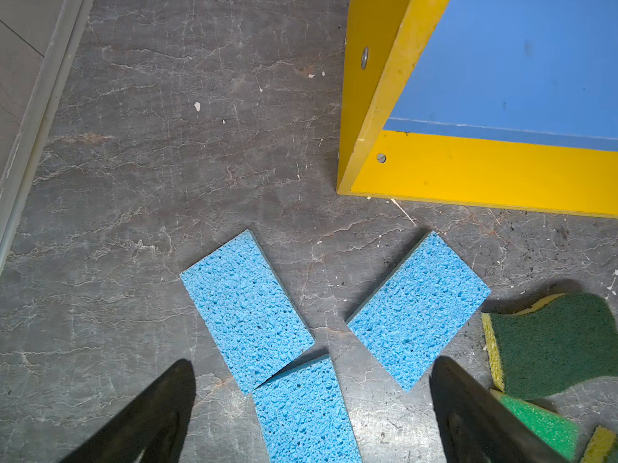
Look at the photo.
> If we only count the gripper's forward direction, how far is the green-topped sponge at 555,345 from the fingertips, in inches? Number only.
4.2
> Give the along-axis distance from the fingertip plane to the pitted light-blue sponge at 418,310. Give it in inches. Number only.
5.1
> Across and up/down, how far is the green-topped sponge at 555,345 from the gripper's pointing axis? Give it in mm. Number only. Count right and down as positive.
(+215, +111)
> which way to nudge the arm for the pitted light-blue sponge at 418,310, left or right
right
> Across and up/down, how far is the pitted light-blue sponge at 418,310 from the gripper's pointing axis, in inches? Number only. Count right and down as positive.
(+3.8, +3.6)
